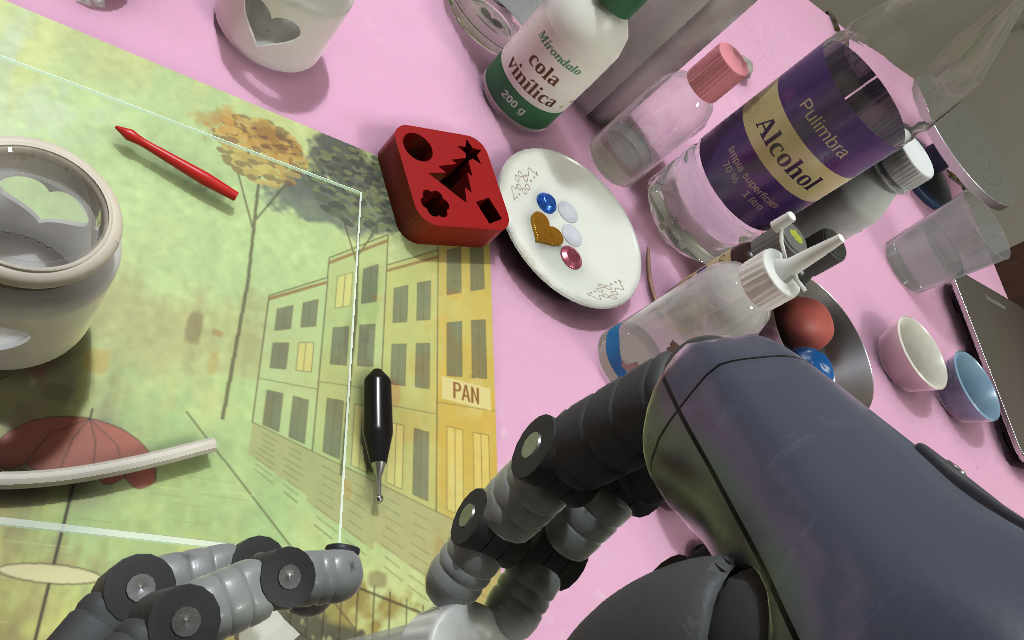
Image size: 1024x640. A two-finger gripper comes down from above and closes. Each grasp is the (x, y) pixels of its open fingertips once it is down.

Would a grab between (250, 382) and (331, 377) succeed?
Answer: No

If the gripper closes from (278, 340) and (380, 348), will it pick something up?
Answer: No

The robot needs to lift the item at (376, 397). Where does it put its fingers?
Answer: [[335, 430], [407, 441]]

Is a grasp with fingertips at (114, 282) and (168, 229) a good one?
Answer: No

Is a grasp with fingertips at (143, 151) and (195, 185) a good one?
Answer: No

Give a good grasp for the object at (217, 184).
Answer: [[157, 190], [185, 150]]

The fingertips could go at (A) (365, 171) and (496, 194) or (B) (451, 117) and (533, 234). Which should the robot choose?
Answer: A

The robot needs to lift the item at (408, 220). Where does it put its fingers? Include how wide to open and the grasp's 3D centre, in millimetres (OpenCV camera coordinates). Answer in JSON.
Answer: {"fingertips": [[387, 129], [469, 260]], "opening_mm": 84, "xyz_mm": [-45, -67, 425]}

